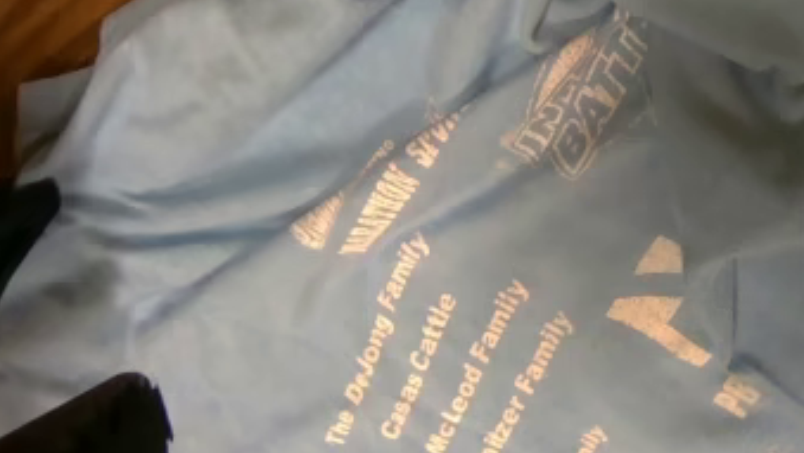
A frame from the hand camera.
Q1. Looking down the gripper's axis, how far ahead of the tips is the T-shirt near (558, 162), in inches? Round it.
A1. 7in.

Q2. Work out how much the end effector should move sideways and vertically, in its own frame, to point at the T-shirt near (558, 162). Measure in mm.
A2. Move 16mm right and 48mm down.

